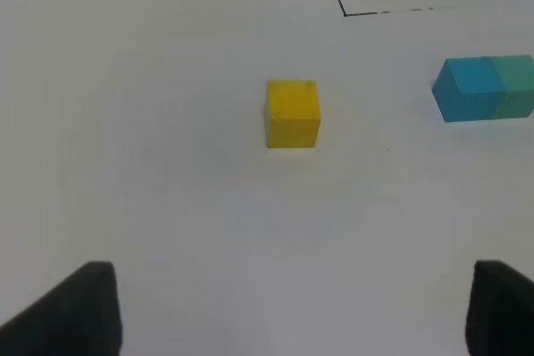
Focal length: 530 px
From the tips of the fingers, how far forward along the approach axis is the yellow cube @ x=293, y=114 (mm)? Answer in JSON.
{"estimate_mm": 287}
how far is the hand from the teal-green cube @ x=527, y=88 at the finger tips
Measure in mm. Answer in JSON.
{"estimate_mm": 393}
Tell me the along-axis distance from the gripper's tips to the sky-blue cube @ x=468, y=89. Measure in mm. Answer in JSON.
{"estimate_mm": 329}
